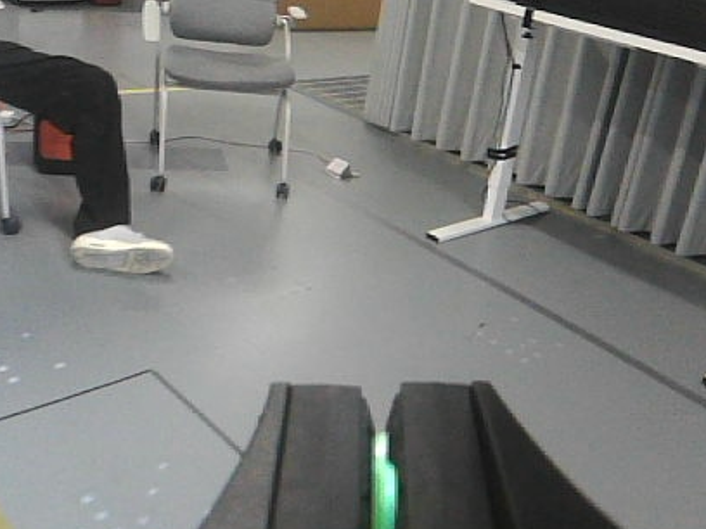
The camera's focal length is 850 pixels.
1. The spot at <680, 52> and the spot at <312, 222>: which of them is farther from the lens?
The spot at <312, 222>
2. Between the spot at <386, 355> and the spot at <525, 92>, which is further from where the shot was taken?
The spot at <525, 92>
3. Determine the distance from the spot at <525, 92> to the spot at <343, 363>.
About 132 cm
